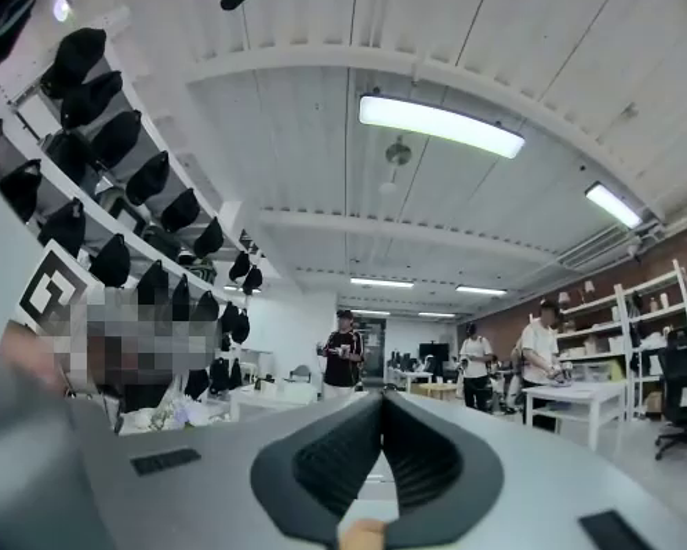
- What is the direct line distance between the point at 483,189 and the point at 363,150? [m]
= 1.35
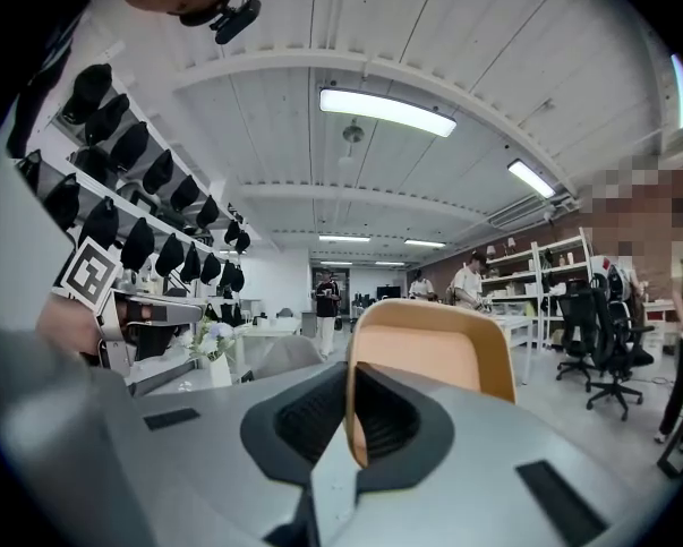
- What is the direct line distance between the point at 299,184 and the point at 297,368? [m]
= 2.61
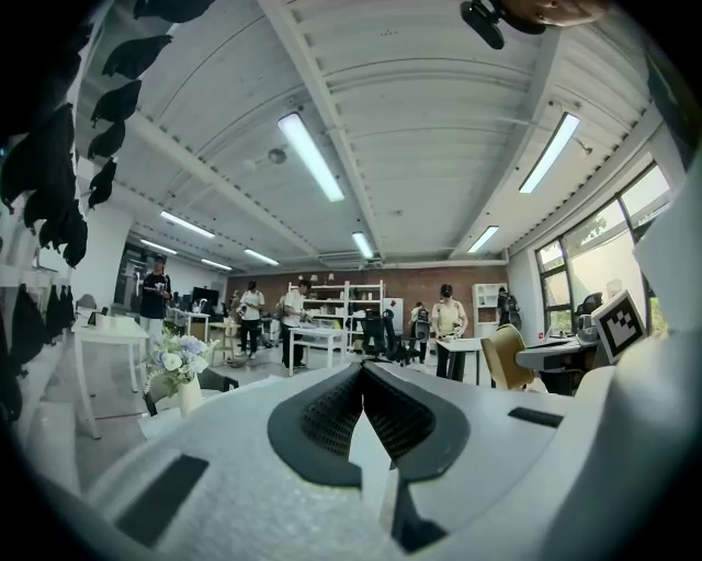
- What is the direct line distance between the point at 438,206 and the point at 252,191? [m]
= 3.08
